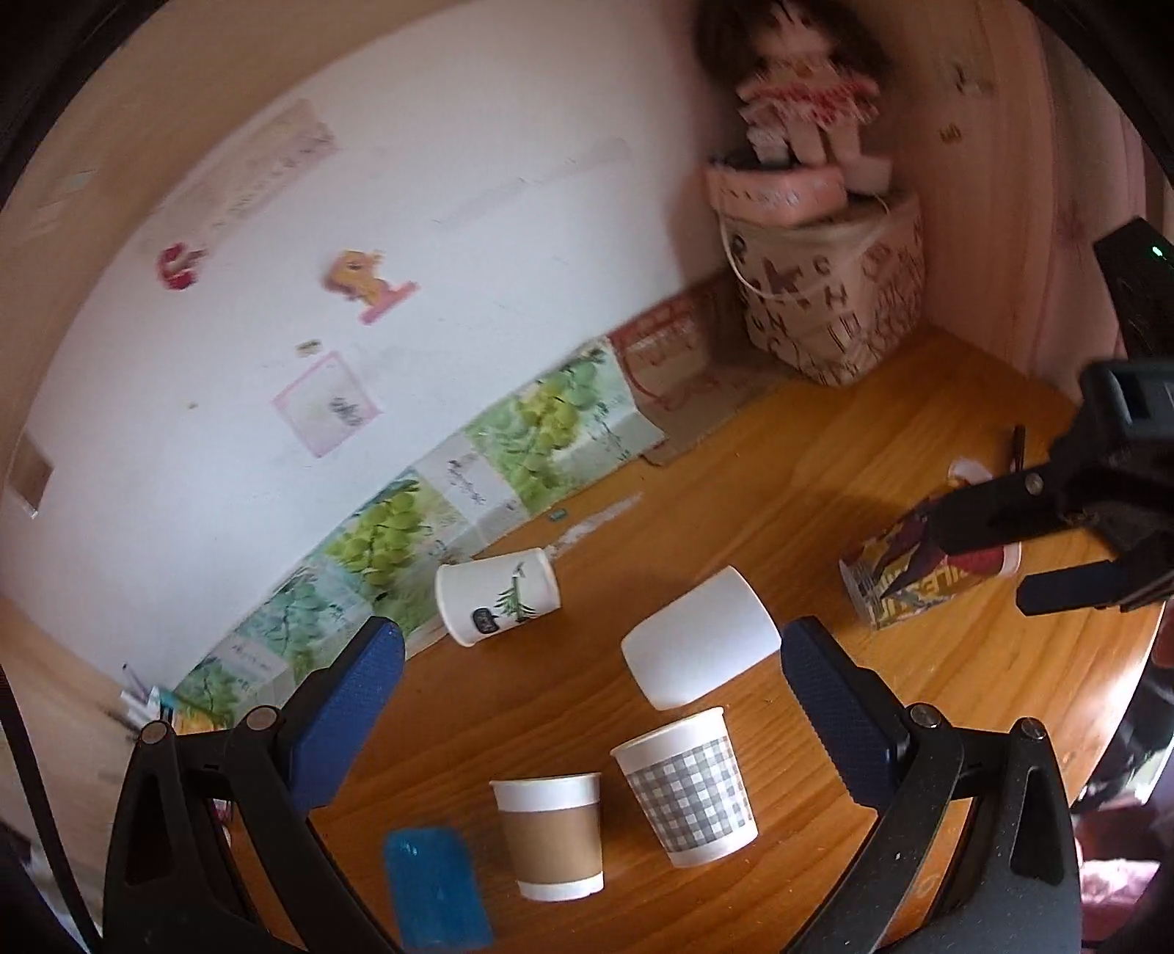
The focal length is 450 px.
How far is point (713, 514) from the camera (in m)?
0.365
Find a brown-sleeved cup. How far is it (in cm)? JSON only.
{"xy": [551, 834], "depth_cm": 20.4}
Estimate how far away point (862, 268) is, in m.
0.300
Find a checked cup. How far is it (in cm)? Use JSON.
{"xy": [687, 789], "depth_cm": 19.3}
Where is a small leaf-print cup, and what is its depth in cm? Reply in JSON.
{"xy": [500, 595], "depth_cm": 32.9}
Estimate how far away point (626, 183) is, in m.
0.321
